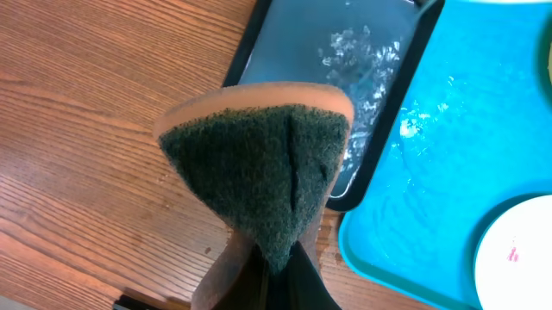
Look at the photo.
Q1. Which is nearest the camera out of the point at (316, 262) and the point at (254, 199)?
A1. the point at (254, 199)

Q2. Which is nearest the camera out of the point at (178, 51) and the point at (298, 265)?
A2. the point at (298, 265)

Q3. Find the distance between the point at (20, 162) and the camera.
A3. 34 centimetres

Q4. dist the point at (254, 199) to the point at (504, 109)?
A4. 38 centimetres

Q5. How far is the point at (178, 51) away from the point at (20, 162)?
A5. 24 centimetres

